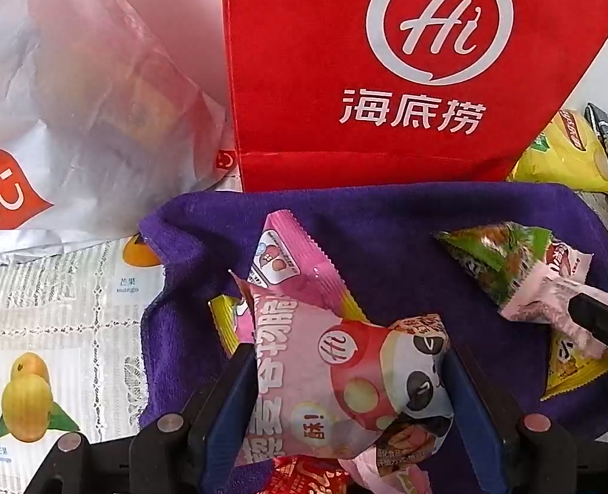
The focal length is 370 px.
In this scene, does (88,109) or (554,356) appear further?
(554,356)

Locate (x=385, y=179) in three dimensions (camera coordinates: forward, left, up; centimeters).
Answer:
(26.2, -5.9, 5.0)

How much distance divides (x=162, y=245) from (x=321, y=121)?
0.122 m

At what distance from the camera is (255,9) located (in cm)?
14.8

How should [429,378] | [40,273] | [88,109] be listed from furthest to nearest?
[40,273] → [88,109] → [429,378]

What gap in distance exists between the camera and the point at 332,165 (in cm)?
25.1

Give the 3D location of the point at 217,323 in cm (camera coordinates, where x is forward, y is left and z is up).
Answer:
(20.4, 5.0, -4.4)

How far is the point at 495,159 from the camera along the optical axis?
9.80 inches

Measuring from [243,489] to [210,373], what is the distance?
6.6cm

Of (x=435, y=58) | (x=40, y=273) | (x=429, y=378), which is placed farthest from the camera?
(x=40, y=273)

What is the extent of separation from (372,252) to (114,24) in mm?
225

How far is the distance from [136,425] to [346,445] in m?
0.158

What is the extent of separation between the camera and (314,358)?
3.85 inches

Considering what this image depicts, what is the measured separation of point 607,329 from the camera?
134 mm

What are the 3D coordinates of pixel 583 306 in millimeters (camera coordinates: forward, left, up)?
(153, -149, -32)

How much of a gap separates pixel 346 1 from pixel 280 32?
0.036 metres

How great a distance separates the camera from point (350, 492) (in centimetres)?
15.7

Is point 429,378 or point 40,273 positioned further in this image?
point 40,273

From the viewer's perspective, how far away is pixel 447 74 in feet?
0.608

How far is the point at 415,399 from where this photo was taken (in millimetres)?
94

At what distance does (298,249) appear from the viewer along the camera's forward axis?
0.181 m

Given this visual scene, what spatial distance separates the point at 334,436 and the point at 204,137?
22.8 cm

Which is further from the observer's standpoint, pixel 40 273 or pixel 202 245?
pixel 40 273
